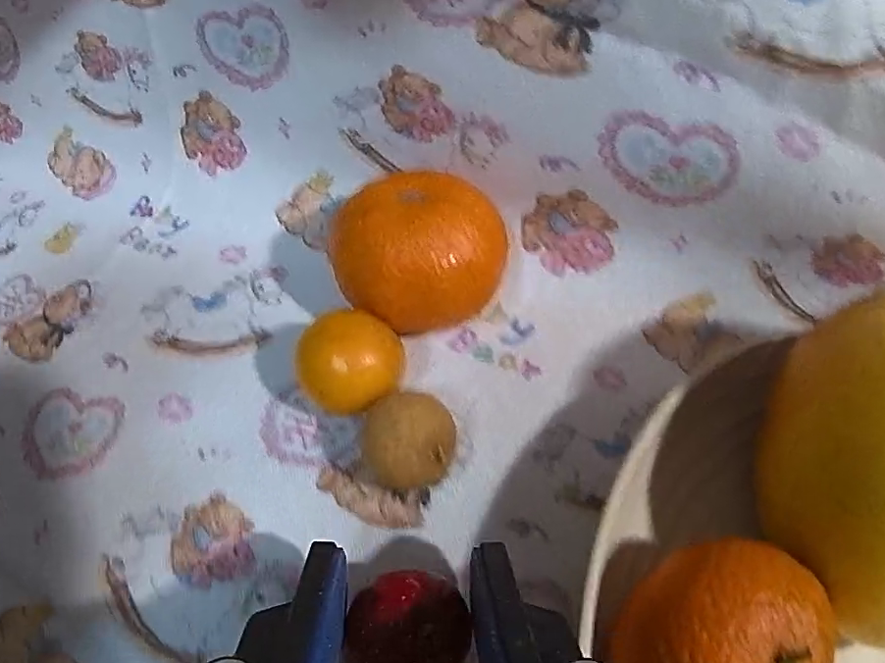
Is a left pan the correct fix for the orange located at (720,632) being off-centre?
No
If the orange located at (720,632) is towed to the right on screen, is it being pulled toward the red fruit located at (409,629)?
No
